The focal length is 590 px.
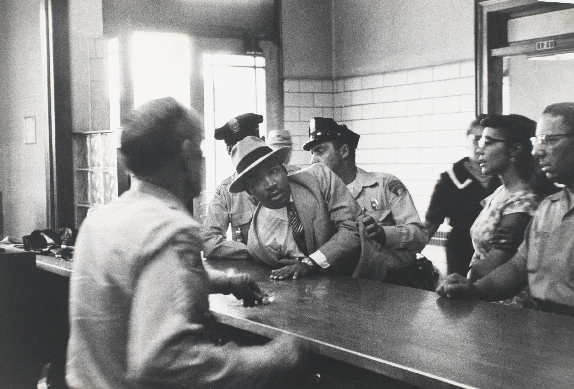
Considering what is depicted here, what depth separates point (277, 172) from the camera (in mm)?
3066

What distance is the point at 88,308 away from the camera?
1388 millimetres

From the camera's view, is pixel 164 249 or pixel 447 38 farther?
pixel 447 38

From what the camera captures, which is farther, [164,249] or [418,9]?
[418,9]

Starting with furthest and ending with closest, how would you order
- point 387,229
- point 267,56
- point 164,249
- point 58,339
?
point 267,56 → point 58,339 → point 387,229 → point 164,249

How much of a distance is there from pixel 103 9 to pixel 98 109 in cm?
92

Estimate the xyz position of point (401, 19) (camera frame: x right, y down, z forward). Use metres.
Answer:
(1.17, -1.79, 5.99)

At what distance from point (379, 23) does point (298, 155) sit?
165 centimetres

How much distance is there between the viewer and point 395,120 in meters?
6.02

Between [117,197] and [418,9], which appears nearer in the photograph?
[117,197]

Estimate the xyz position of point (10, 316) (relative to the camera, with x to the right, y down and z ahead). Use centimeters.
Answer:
(-182, 81, 386)

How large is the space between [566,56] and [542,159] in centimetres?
309

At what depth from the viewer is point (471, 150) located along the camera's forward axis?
3977mm

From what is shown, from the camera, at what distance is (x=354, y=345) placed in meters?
1.79

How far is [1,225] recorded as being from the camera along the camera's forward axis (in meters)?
5.13

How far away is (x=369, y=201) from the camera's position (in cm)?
380

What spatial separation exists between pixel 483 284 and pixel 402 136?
3.74m

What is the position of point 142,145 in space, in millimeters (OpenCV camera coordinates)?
(-364, -122, 1478)

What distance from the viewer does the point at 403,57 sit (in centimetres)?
594

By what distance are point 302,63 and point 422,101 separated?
60.0 inches

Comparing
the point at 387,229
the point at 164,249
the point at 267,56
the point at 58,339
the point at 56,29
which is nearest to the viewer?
the point at 164,249

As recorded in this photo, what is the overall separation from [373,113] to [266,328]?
451 centimetres

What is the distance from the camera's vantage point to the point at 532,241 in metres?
2.35
